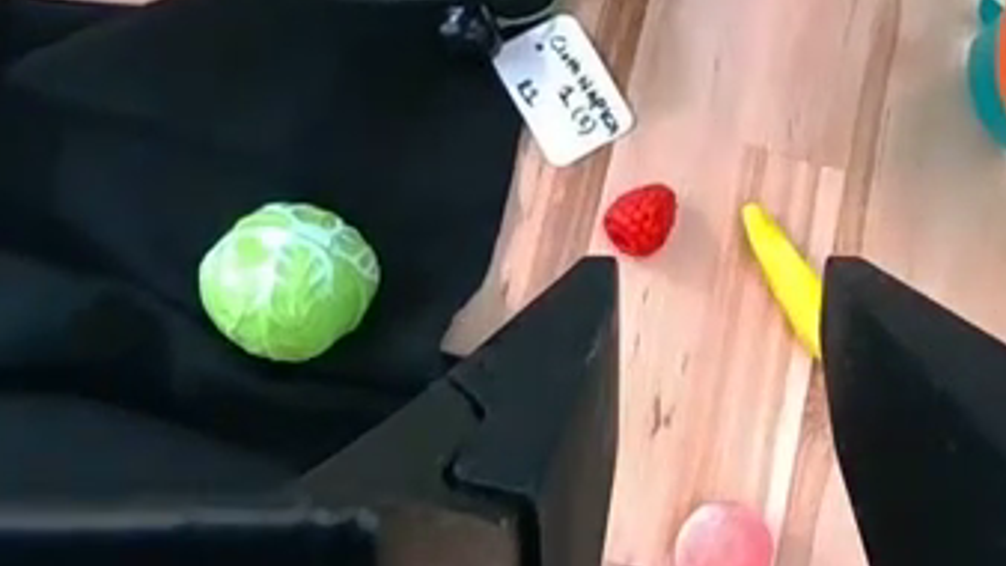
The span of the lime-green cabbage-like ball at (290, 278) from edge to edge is 48 millimeters.
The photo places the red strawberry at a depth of 337 millimeters.
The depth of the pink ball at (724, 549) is 316 millimeters.
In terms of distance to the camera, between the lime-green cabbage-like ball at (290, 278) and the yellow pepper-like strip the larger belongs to the yellow pepper-like strip.
